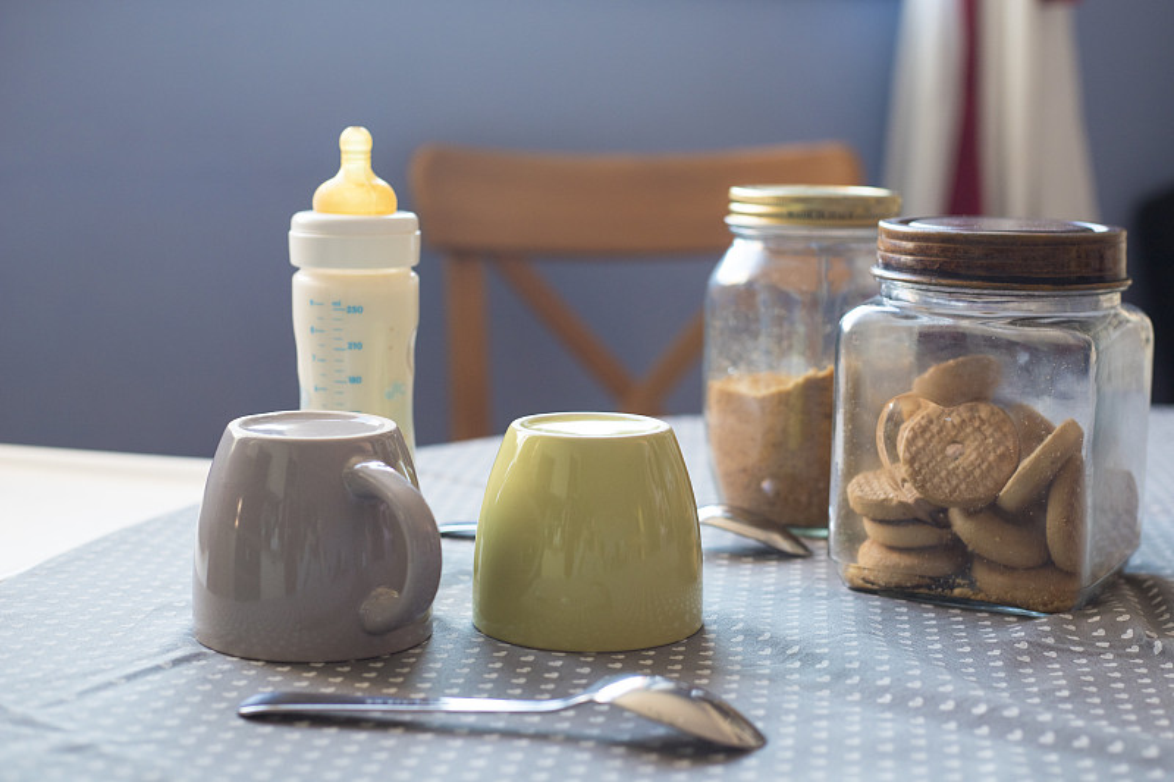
Seen from the camera, the metal teaspoon at pixel [606, 691] lies at a depth of twenty-seven inches.
The true length of the metal teaspoon at pixel [606, 691], not its pixel size, is seven inches.
The small glass jar at pixel [992, 414] has a width of five inches.
